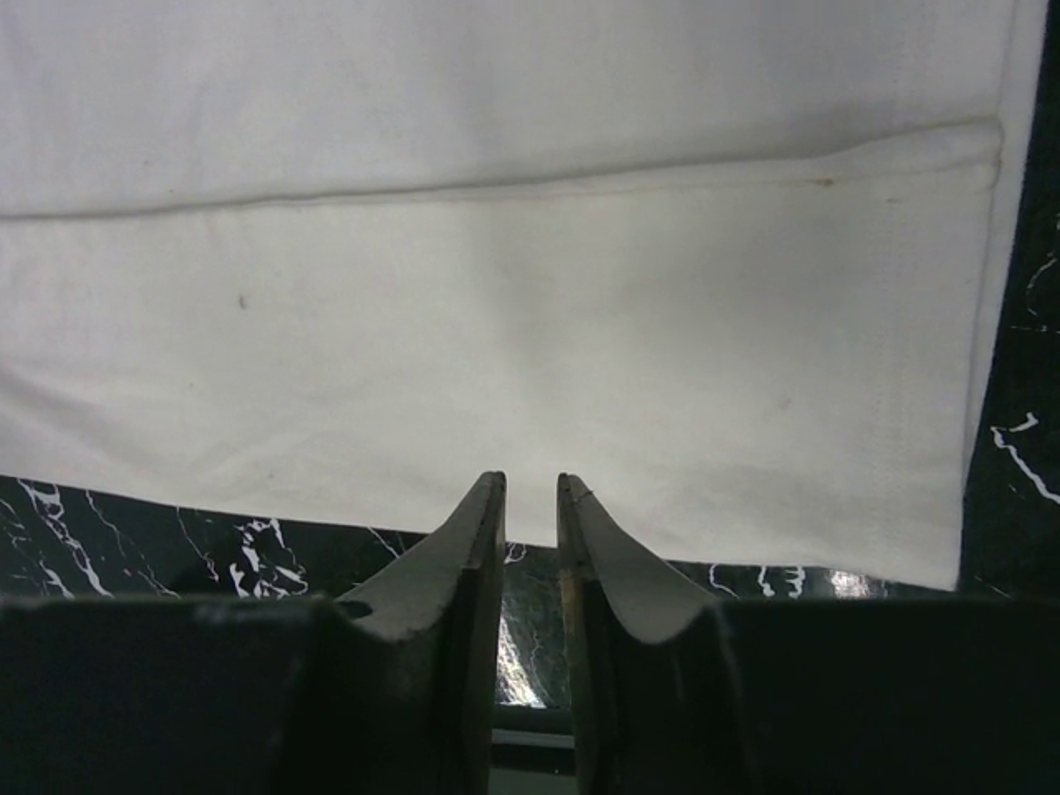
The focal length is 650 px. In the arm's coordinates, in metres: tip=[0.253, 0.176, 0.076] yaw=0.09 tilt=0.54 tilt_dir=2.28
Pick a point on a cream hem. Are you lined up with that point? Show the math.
Cream hem: pixel (501, 191)
Where the gripper would land: (598, 384)
Gap right in the image: about -0.029 m
Gap up in the image: about 0.058 m
Image right, in the arm's axes = (cos(yaw), sin(yaw)) = (cos(0.09), sin(0.09)) = (0.996, 0.090)
Image up, in the arm's axes = (-sin(yaw), cos(yaw)) = (-0.090, 0.996)
Move = gap right * image right + gap up * image up = -0.029 * (0.996, 0.090) + 0.058 * (-0.090, 0.996) = (-0.034, 0.055) m
Goal = tip + move = (0.253, 0.176) + (-0.034, 0.055) = (0.219, 0.231) m
Distance to move = sqrt((-0.034)^2 + 0.055^2) = 0.065 m
Lined up (within 0.02 m)? 0.065 >= 0.02, so no
